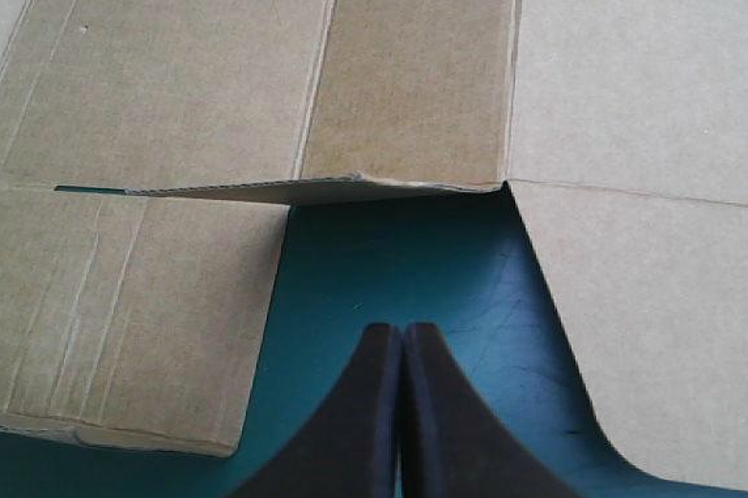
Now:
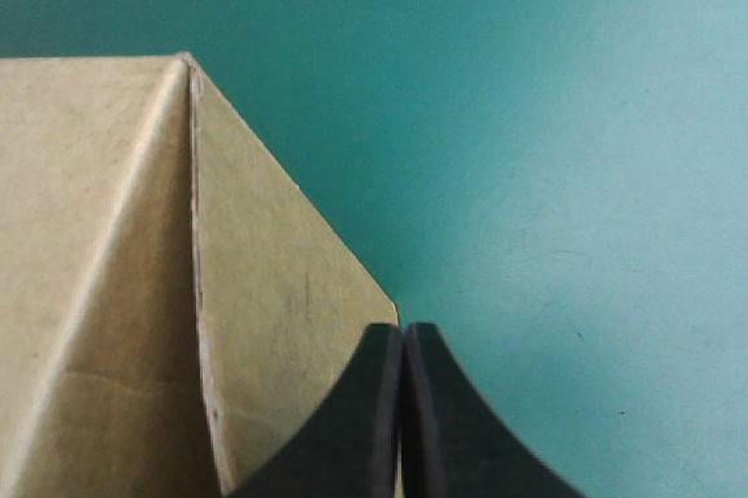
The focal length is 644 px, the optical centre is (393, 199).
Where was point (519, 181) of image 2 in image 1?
out of view
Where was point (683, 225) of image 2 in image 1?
out of view
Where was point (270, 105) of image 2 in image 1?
out of view
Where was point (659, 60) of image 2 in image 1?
out of view
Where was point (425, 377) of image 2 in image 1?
on the gripper
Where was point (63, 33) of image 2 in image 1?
out of view
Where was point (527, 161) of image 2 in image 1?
out of view
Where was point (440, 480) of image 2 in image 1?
on the gripper
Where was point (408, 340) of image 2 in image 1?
on the gripper
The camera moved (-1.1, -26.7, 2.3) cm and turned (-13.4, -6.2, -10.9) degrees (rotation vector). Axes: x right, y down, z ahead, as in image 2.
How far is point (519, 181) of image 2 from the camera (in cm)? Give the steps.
Same point in image 1: out of view, so can't triangulate
Depth by eye ≈ 28.4 cm
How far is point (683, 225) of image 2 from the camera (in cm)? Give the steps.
Same point in image 1: out of view, so can't triangulate
Depth by eye ≈ 26.4 cm
